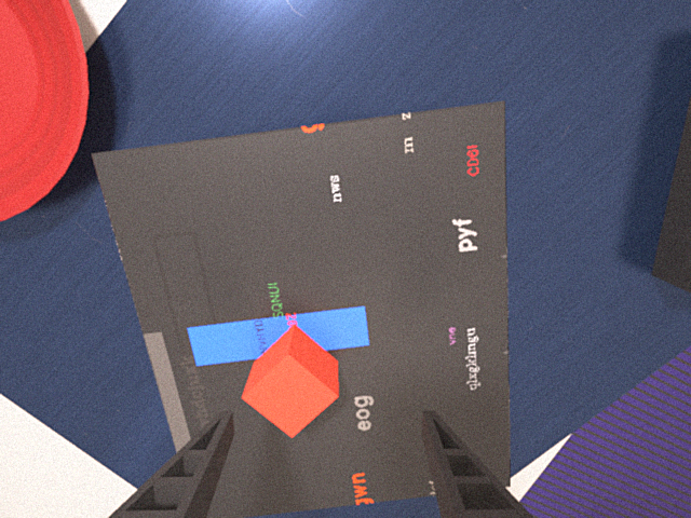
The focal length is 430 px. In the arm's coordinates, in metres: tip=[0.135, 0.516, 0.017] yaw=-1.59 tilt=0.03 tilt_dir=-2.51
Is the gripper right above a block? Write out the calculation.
Block: at (293, 381)
Where the gripper would land: (328, 388)
Offset right in the picture ≈ -0.014 m
Offset up in the picture ≈ 0.004 m
Picture right, in the arm's axes = (cos(yaw), sin(yaw)) = (cos(-1.59), sin(-1.59)) = (-0.019, -1.000)
Picture up, in the arm's axes = (-sin(yaw), cos(yaw)) = (1.000, -0.019)
Move = offset right · picture right + offset up · picture up = -0.014 · (-0.019, -1.000) + 0.004 · (1.000, -0.019) = (0.004, 0.014) m
Goal = tip + move = (0.135, 0.516) + (0.004, 0.014) = (0.139, 0.530) m
Distance to move = √(0.004² + 0.014²) = 0.015 m
Lined up (within 0.02 m)? 0.015 < 0.02, so yes
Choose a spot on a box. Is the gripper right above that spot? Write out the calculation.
Box: at (335, 268)
Where the gripper would land: (328, 388)
Offset right in the picture ≈ 0.002 m
Offset up in the picture ≈ 0.040 m
Picture right, in the arm's axes = (cos(yaw), sin(yaw)) = (cos(-1.59), sin(-1.59)) = (-0.019, -1.000)
Picture up, in the arm's axes = (-sin(yaw), cos(yaw)) = (1.000, -0.019)
Move = offset right · picture right + offset up · picture up = 0.002 · (-0.019, -1.000) + 0.040 · (1.000, -0.019) = (0.040, -0.003) m
Goal = tip + move = (0.135, 0.516) + (0.040, -0.003) = (0.175, 0.513) m
Distance to move = √(0.040² + (-0.003)²) = 0.040 m
Lined up (within 0.02 m)? 0.040 ≥ 0.02, so no
